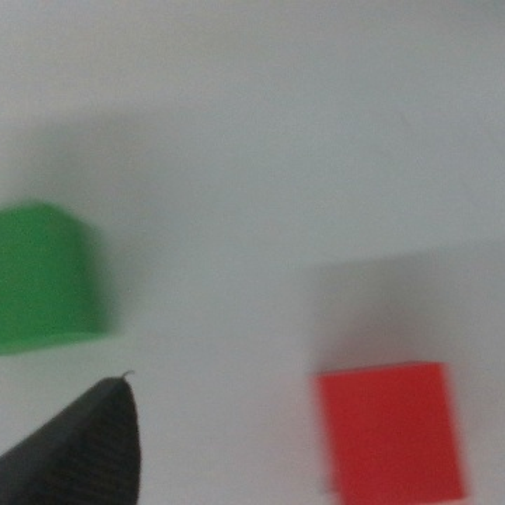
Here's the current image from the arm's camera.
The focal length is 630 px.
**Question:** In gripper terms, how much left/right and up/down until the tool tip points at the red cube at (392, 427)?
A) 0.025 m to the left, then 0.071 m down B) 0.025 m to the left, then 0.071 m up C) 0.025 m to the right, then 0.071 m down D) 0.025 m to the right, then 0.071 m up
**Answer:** C) 0.025 m to the right, then 0.071 m down

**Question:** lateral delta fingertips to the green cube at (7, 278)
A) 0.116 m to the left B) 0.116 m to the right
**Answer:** A) 0.116 m to the left

